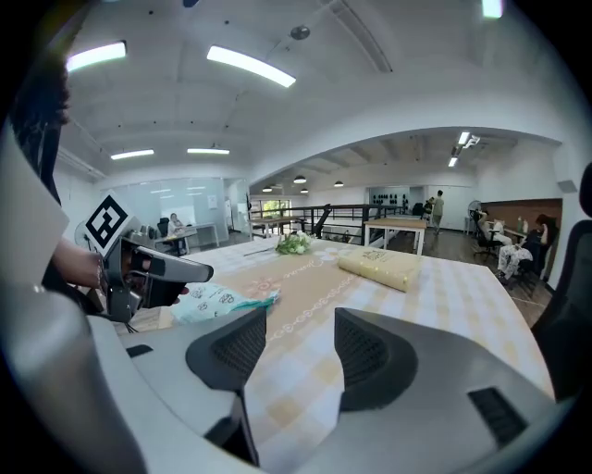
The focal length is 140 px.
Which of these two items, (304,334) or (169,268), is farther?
(304,334)

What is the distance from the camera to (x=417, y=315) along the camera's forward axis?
20.3 centimetres

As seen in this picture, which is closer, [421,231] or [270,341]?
[270,341]

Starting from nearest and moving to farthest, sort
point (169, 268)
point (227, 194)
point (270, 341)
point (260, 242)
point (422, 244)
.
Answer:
point (169, 268) < point (270, 341) < point (260, 242) < point (422, 244) < point (227, 194)

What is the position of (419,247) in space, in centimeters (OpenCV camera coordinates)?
(145.1, 8.6, 137.1)

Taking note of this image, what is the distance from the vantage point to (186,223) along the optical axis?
12.957ft

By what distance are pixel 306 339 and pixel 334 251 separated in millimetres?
482

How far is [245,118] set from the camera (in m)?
3.237

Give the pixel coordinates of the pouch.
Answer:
[218, 302]

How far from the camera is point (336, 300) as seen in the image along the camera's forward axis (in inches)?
11.49

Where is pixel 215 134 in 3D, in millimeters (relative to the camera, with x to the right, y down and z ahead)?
(-2888, -3659, 3728)

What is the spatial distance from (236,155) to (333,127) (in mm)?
4080

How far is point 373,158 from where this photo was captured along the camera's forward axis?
425.3 cm

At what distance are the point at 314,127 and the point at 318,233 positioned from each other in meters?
2.601

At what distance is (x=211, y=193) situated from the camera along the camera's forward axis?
14.820ft

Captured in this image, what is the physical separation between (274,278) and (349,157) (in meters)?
5.402

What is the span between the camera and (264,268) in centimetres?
49.2

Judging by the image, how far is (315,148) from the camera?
2.936 metres
